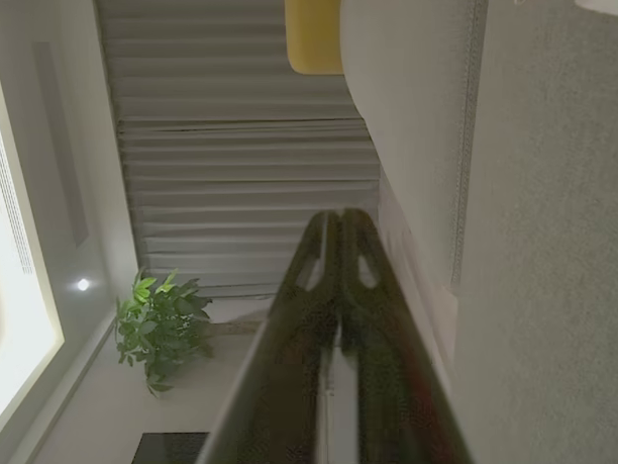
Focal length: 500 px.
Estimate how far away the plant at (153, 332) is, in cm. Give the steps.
Real size ~ 69.5 cm
Endpoints: (120, 359), (198, 296)
Size in pixels = sqrt((198 - 120)**2 + (359 - 296)**2) = 100 px
Depth = focal length * real size / size in pixels = 500 * 69.5 / 100 = 347.5 cm
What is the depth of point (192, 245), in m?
4.230
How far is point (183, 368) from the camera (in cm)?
357.5
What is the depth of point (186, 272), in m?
4.318
